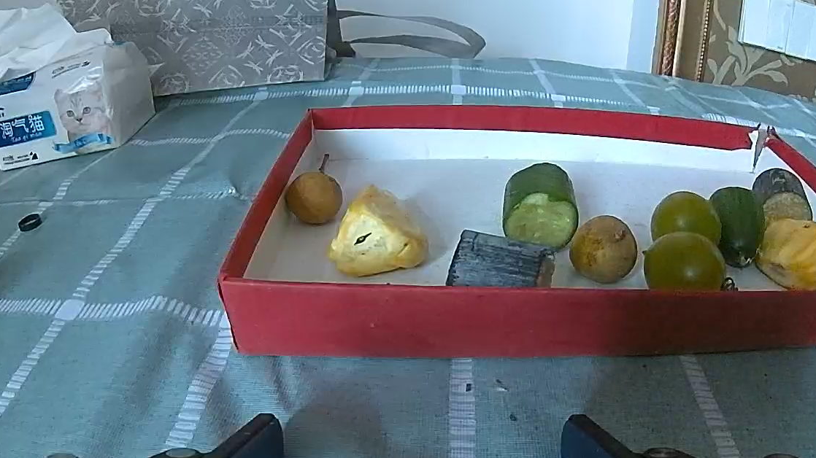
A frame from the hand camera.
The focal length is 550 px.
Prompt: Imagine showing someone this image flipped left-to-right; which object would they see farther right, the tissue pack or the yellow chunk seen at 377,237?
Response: the tissue pack

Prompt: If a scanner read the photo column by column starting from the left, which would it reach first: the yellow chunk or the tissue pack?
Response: the tissue pack

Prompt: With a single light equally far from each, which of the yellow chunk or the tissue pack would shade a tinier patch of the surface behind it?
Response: the yellow chunk

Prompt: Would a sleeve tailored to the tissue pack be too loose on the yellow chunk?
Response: yes

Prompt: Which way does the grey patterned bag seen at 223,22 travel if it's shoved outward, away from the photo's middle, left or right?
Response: left

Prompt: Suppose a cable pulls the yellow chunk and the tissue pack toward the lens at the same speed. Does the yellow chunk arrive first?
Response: yes

